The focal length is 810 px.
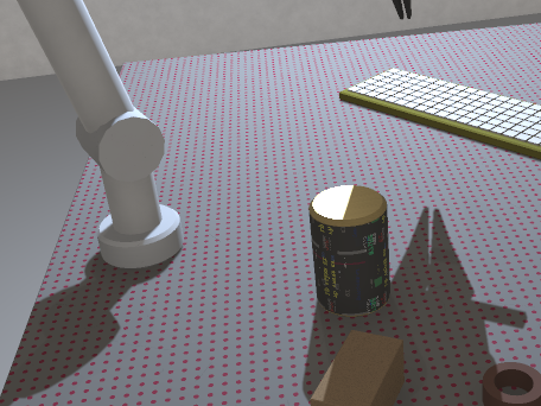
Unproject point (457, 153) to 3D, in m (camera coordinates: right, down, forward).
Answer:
(0.249, -0.066, 1.067)

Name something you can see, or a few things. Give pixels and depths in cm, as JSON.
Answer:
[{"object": "keyboard", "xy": [496, 119], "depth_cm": 111.3}, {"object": "can", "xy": [350, 249], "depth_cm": 74.2}]

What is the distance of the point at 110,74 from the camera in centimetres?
82.0

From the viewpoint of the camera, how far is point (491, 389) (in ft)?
2.12

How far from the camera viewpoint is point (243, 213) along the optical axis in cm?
98.7

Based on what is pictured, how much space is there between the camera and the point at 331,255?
0.75m

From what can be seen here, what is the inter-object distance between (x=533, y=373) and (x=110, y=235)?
473 millimetres

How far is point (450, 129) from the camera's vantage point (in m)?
1.12

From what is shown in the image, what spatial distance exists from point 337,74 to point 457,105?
0.27m

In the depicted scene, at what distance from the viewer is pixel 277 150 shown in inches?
44.59

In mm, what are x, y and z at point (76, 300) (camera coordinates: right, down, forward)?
(-201, 102, 861)

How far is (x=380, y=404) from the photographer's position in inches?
24.98

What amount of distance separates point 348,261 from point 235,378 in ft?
0.48

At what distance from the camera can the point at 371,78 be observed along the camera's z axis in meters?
1.29
